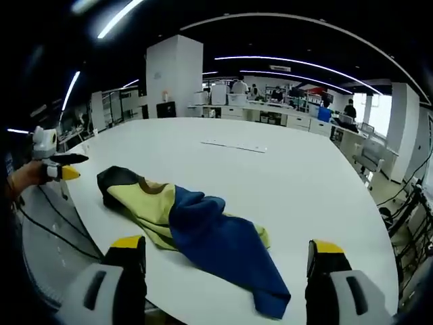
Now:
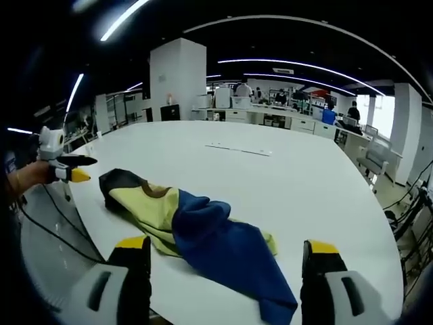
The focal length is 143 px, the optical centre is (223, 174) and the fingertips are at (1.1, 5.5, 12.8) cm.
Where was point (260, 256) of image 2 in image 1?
[254, 249]
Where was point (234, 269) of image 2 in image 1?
[229, 261]
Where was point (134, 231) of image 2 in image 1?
[132, 227]
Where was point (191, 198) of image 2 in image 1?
[187, 194]
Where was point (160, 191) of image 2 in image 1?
[157, 188]
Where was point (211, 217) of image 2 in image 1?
[206, 211]
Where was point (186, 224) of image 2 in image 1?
[182, 218]
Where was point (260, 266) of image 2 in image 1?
[254, 258]
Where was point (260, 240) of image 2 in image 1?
[254, 233]
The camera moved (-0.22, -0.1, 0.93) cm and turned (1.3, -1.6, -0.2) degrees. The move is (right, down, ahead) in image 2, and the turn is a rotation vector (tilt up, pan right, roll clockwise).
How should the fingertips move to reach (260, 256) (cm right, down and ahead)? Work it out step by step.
Same point in image 1: (254, 249)
Lens distortion: too large to triangulate
Depth ≈ 18.0 cm
Right of the camera ≈ 5.4 cm
Down from the camera ≈ 12.0 cm
Offset = (right, down, depth) - fingertips = (5.4, 12.0, 18.0) - (1.1, 5.5, 12.8) = (4.3, 6.5, 5.2) cm
Between the fingers? no
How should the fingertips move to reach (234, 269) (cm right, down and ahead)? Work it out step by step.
Same point in image 1: (229, 261)
Lens distortion: too large to triangulate
Depth ≈ 17.0 cm
Right of the camera ≈ 1.5 cm
Down from the camera ≈ 13.5 cm
Offset = (right, down, depth) - fingertips = (1.5, 13.5, 17.0) - (1.1, 5.5, 12.8) = (0.4, 8.0, 4.2) cm
Between the fingers? no
